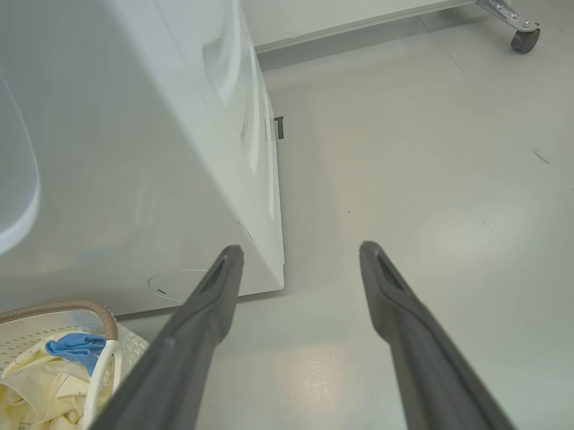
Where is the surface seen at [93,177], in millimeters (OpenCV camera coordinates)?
(-136, -26, 213)

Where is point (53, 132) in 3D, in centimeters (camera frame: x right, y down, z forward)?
(-14.0, -4.9, 18.1)

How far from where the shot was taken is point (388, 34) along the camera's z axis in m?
0.77

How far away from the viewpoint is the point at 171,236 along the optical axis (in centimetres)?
28.0

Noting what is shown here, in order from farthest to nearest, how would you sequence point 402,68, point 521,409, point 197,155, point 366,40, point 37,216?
point 366,40
point 402,68
point 521,409
point 37,216
point 197,155

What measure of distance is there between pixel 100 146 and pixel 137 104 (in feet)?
0.15

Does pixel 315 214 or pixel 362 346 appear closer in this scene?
pixel 362 346

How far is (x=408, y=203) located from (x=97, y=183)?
0.42 m

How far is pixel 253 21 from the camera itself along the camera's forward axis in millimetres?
684

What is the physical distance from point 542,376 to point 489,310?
0.08 metres

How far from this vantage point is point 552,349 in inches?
12.53

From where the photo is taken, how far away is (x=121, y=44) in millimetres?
144

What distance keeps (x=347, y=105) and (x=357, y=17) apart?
0.797 ft

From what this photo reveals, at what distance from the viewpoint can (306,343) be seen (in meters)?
0.39

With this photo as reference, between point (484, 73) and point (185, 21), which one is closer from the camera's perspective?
point (185, 21)

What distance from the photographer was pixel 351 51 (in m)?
0.77

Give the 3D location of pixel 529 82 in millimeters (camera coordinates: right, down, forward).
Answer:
(490, -268, 562)

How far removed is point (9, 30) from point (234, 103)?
198 mm

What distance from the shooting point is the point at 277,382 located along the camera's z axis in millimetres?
369

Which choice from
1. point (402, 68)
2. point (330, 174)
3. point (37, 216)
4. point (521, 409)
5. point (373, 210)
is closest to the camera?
point (37, 216)

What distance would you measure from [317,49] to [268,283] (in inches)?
27.58

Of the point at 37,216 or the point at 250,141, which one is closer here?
the point at 37,216

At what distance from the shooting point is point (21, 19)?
13.0 cm
